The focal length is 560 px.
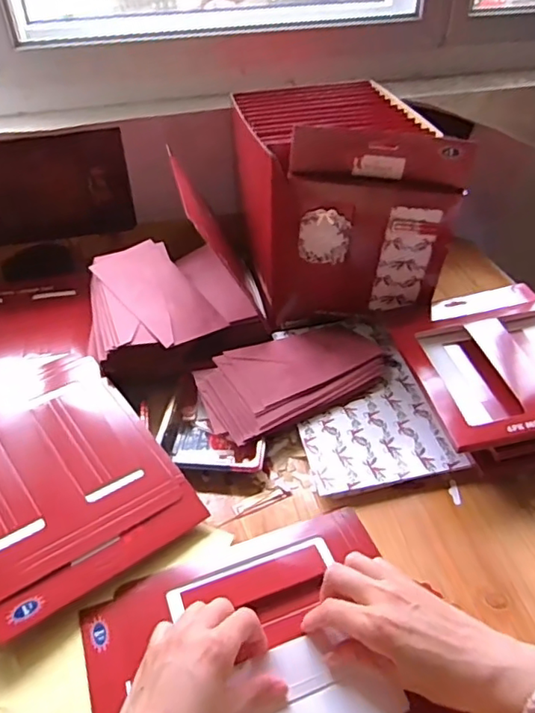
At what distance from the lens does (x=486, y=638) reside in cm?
38.2

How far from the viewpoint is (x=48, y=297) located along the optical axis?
780 mm

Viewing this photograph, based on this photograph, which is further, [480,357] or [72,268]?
[72,268]

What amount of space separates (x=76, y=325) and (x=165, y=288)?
0.146 m

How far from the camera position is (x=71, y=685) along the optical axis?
425mm

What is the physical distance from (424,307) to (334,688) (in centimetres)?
44.3

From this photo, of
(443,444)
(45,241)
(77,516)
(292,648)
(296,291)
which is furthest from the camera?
(45,241)

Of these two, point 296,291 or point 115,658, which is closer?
point 115,658

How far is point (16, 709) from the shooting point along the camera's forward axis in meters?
0.413

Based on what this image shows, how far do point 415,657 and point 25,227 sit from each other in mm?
749

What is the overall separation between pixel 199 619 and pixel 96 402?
10.91 inches

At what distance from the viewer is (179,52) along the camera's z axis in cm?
79.5

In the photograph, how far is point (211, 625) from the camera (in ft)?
1.292

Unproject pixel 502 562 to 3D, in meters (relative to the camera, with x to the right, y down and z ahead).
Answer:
(0.206, 0.180, 0.493)

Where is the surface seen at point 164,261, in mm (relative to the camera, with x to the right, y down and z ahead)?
(-132, -121, 721)

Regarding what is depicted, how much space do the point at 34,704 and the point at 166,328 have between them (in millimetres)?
370

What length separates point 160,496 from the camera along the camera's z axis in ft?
1.737

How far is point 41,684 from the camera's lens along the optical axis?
1.403 ft

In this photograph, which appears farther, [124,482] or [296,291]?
[296,291]

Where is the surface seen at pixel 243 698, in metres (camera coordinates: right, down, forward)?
(-0.017, 0.246, 0.405)

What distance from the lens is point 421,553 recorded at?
0.502 metres

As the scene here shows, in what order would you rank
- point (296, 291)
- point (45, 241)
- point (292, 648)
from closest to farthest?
point (292, 648) → point (296, 291) → point (45, 241)

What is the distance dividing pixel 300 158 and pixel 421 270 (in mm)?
199
